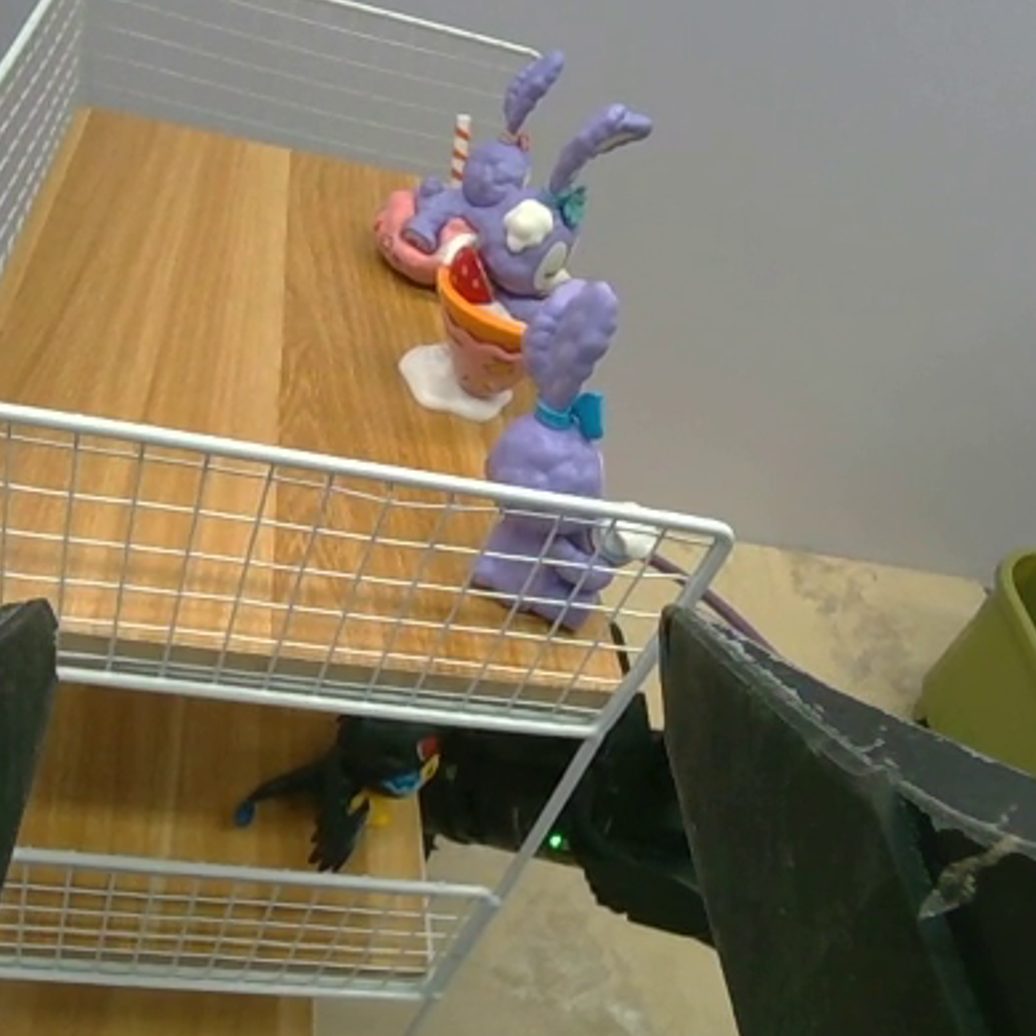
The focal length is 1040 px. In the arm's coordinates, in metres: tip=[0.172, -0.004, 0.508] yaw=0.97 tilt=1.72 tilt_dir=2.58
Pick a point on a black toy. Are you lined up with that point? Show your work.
Black toy: at (378, 755)
Spot straight below the gripper: (249, 916)
Offset right in the image ≈ 0.054 m
Offset up in the image ≈ 0.127 m
Image right, in the arm's axes = (cos(yaw), sin(yaw)) = (cos(0.97), sin(0.97)) = (0.565, 0.825)
Image up, in the arm's axes = (-sin(yaw), cos(yaw)) = (-0.825, 0.565)
Move = offset right × image right + offset up × image up = 0.054 × (0.565, 0.825) + 0.127 × (-0.825, 0.565) = (-0.074, 0.116) m
New position = tip + move = (0.172, -0.004) + (-0.074, 0.116) = (0.098, 0.112) m
Length of the move = √((-0.074)² + 0.116²) = 0.138 m
Lined up (within 0.02 m)? 0.138 ≥ 0.02, so no
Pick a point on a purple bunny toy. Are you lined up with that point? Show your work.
Purple bunny toy: at (527, 224)
Spot straight below the gripper: (249, 916)
Offset right in the image ≈ 0.048 m
Offset up in the image ≈ 0.175 m
Image right, in the arm's axes = (cos(yaw), sin(yaw)) = (cos(0.97), sin(0.97)) = (0.565, 0.825)
Image up, in the arm's axes = (-sin(yaw), cos(yaw)) = (-0.825, 0.565)
Move = offset right × image right + offset up × image up = 0.048 × (0.565, 0.825) + 0.175 × (-0.825, 0.565) = (-0.117, 0.138) m
New position = tip + move = (0.172, -0.004) + (-0.117, 0.138) = (0.055, 0.134) m
Length of the move = √((-0.117)² + 0.138²) = 0.181 m
Lined up (within 0.02 m)? 0.181 ≥ 0.02, so no
